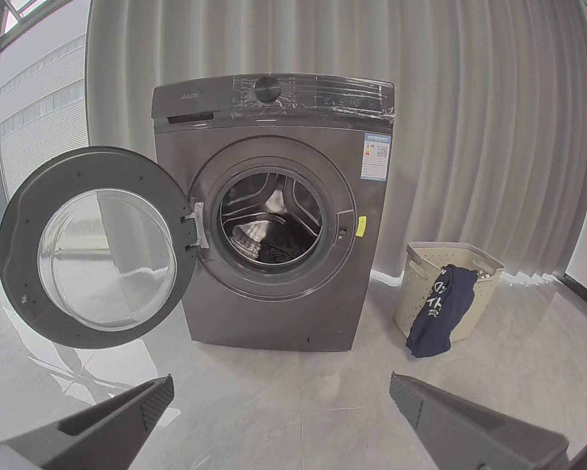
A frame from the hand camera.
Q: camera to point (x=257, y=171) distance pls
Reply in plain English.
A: That's 21.8 in.
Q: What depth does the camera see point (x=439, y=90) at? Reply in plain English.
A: The camera is 36.8 in from point (x=439, y=90).
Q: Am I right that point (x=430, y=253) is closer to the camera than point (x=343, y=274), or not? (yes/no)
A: No
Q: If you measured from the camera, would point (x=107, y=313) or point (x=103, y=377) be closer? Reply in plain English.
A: Point (x=107, y=313).
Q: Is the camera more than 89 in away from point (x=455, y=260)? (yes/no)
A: No
